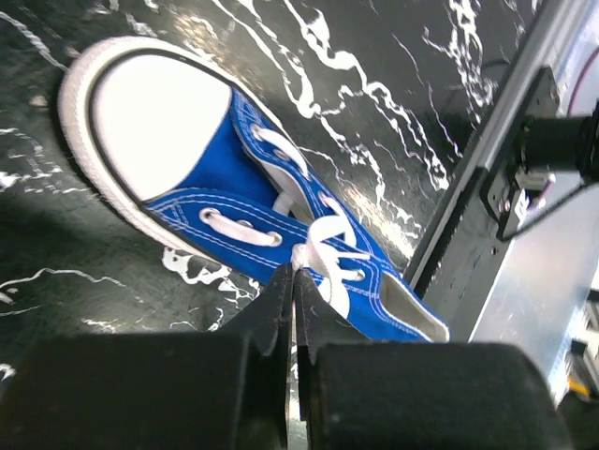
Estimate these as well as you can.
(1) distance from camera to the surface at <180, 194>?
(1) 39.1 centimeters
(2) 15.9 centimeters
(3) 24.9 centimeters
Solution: (2) 15.9 centimeters
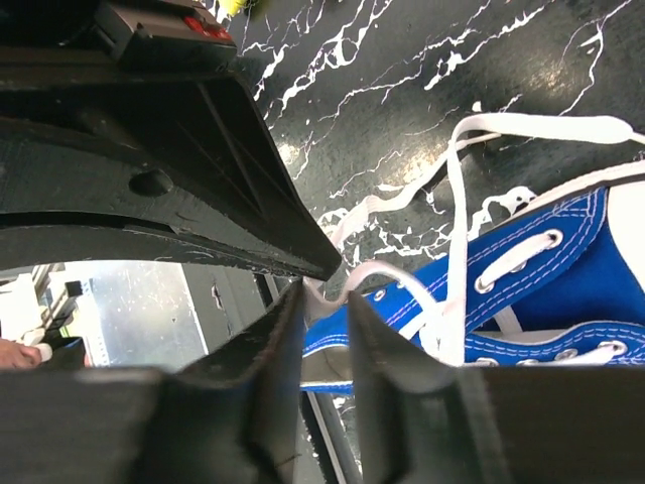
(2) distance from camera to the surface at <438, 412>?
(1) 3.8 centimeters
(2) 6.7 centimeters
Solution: (1) 3.8 centimeters
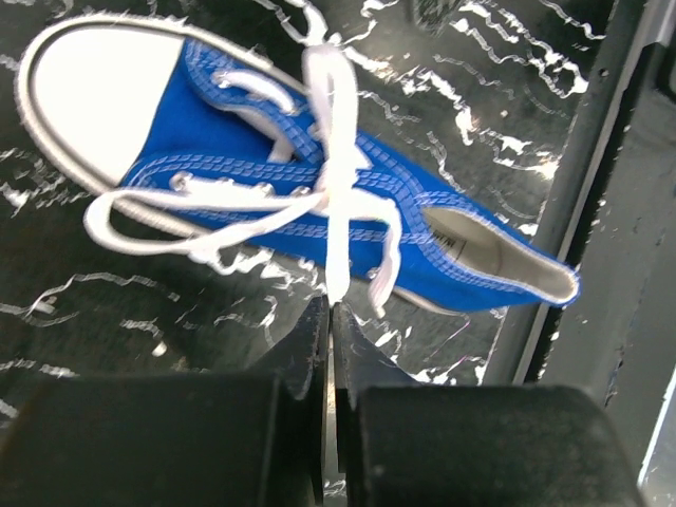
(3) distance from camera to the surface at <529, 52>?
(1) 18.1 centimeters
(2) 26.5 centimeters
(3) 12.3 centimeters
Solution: (2) 26.5 centimeters
